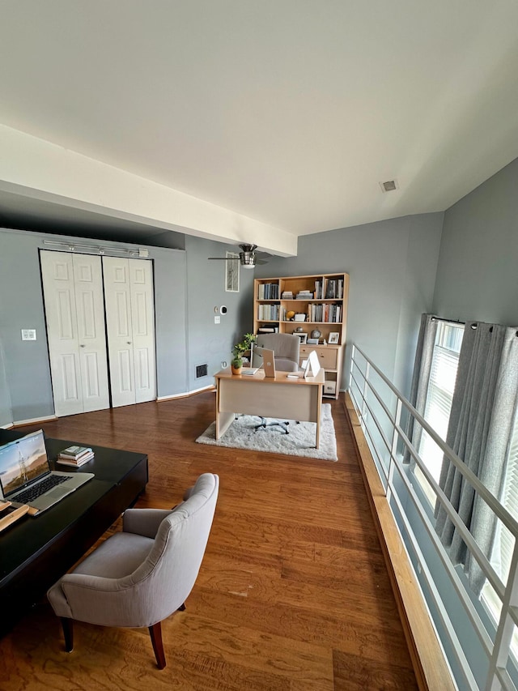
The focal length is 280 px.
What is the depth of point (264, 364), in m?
2.94
